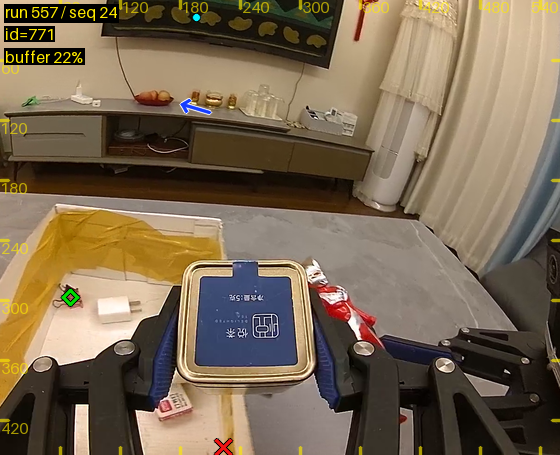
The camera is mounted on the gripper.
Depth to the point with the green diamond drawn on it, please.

281 mm

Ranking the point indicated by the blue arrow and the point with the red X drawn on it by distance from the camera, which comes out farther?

The point indicated by the blue arrow

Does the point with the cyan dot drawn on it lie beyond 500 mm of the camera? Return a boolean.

True

